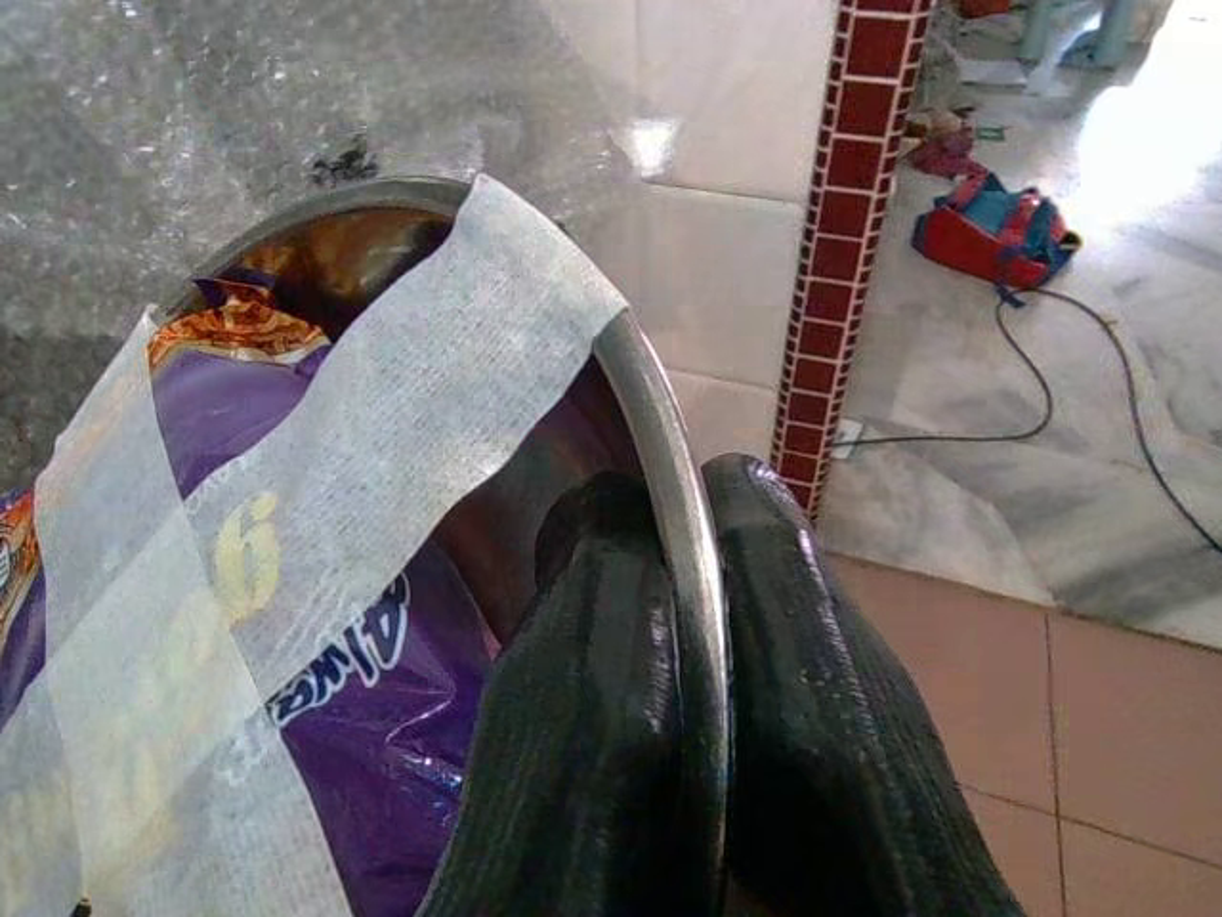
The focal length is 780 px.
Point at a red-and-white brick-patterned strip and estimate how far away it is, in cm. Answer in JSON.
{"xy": [881, 33], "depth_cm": 63.6}
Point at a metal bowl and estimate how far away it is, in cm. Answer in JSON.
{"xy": [337, 247], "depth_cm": 14.0}
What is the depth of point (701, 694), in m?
0.07
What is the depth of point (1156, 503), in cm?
109.1
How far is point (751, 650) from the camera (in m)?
0.07
